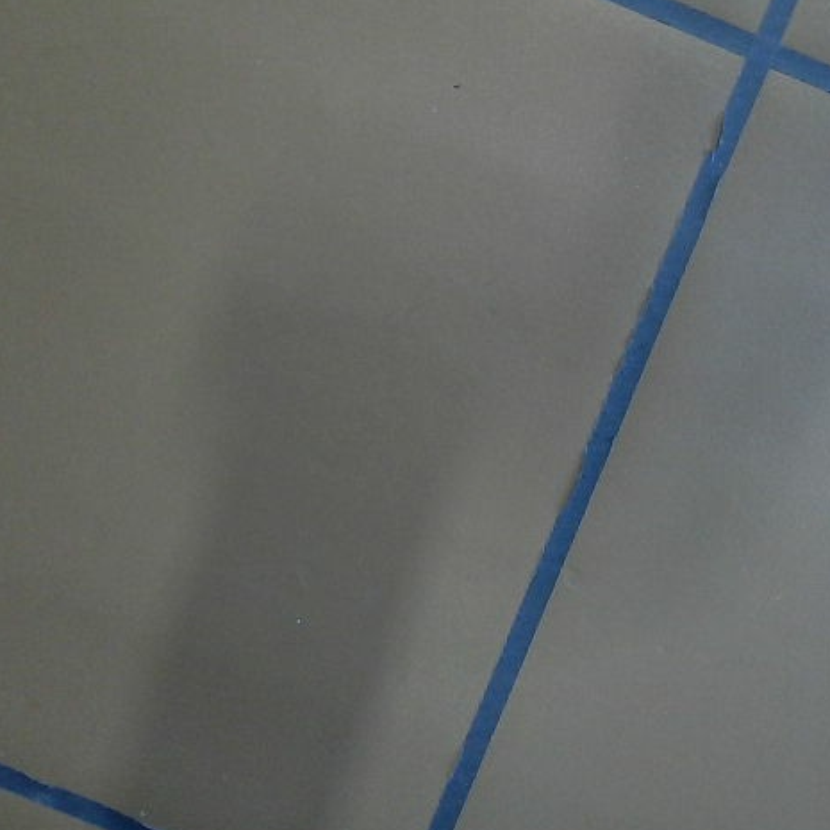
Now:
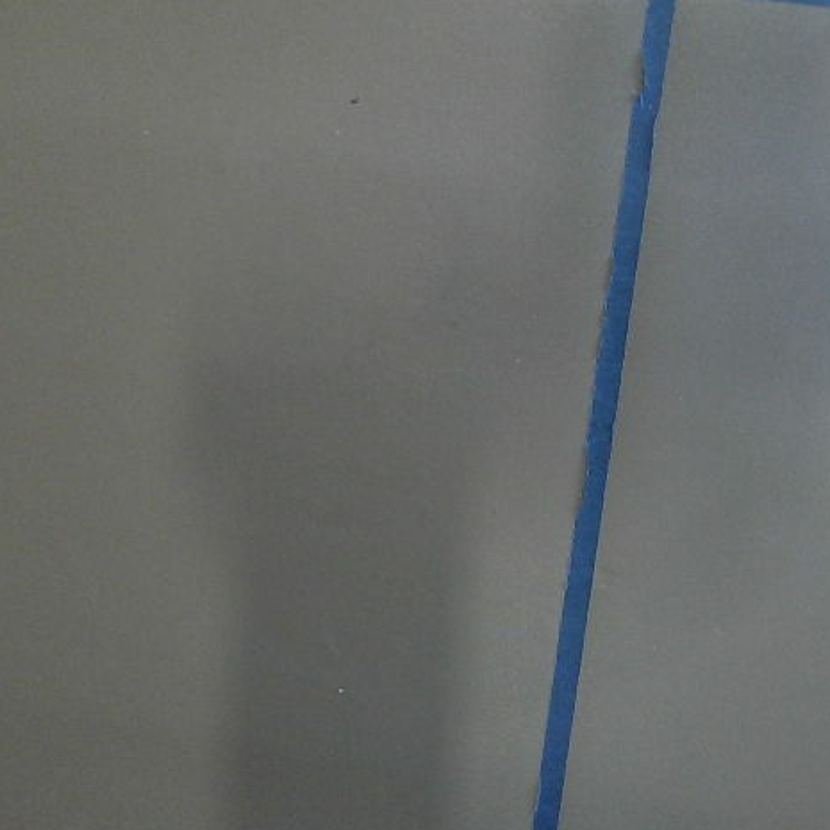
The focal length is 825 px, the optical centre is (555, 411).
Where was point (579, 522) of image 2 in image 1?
[560, 518]
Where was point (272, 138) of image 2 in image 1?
[373, 98]
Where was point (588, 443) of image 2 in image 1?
[586, 449]
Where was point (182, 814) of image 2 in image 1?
[114, 703]
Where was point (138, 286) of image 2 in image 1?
[211, 198]
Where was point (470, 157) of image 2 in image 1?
[548, 165]
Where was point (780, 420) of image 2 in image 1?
[764, 472]
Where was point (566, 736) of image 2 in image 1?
[497, 713]
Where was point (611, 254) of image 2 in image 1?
[651, 284]
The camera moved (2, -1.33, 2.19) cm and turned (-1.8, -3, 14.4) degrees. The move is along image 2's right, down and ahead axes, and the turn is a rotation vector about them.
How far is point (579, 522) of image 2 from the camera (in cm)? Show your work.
Match in image 1: (560, 518)
Lens distortion: small
Without the rotation = (560, 518) rotated by (1.8, 3, -14.4) degrees = (626, 482)
Shift in x = 626 − 579 = 47 px
Pixels from centre = 626 − 555 = 71 px
Depth = (focal length × move right − pixels from centre × move ahead) ÷ shift = (825 × 2 − 71 × 2.19) ÷ 47 = (1650 − 155.49) ÷ 47 = 1494.51 ÷ 47 = 31.8 cm
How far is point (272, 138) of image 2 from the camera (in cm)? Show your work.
Match in image 1: (373, 98)
Lens distortion: small
Without the rotation = (373, 98) rotated by (1.8, 3, -14.4) degrees = (341, 122)
Shift in x = 341 − 272 = 69 px
Pixels from centre = 341 − 555 = -214 px
Depth = (focal length × move right − pixels from centre × move ahead) ÷ shift = (825 × 2 − (-214) × 2.19) ÷ 69 = (1650 − (-468.66)) ÷ 69 = 2118.66 ÷ 69 = 30.7 cm
